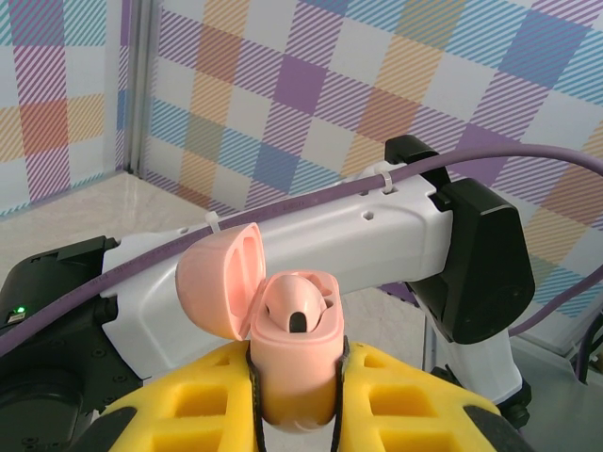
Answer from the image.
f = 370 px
Question: The earbud at [296, 305] and the lid at [220, 272]: distance?
Answer: Just about 18mm.

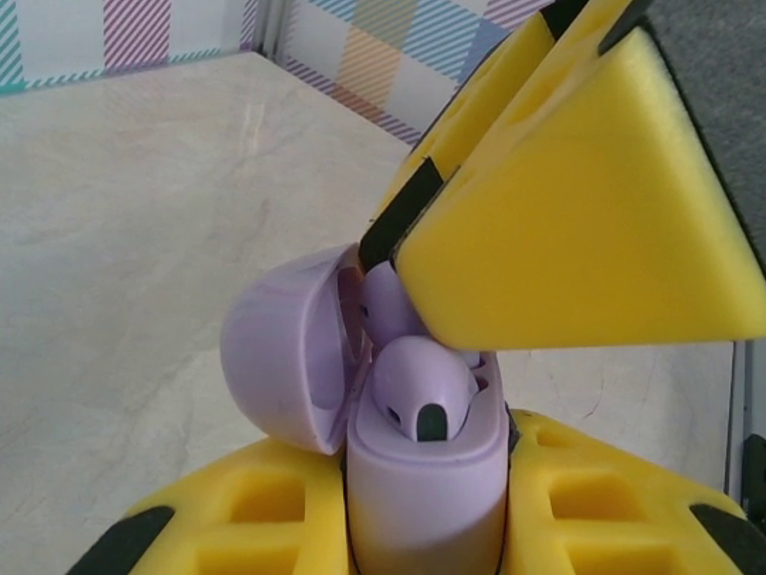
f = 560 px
Question: The lilac earbud at [423, 384] and the lid at [294, 347]: distance?
Answer: Just about 15mm.

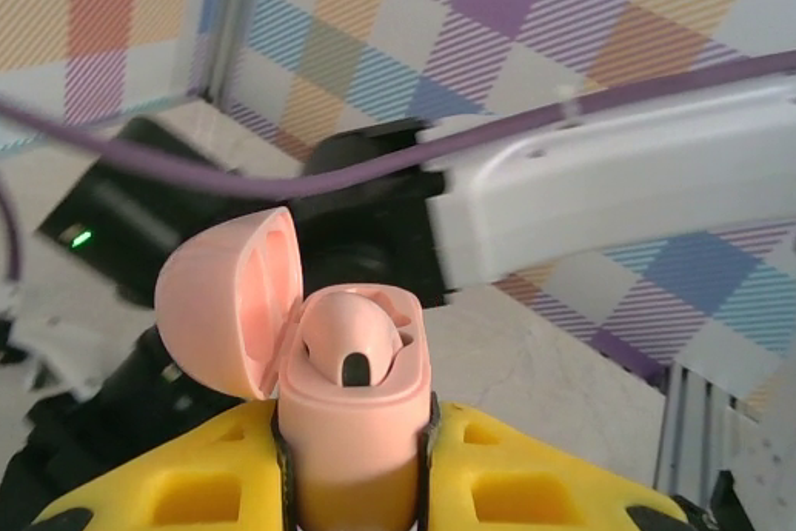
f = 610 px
Question: The earbud at [353, 342] and the lid at [230, 288]: distance?
Answer: Just about 18mm.

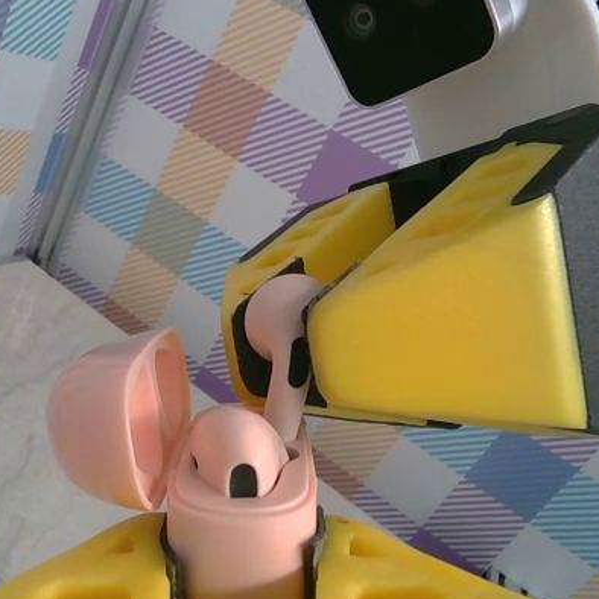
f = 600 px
Question: The earbud at [237, 450] and the lid at [119, 408]: distance?
Answer: Just about 16mm.

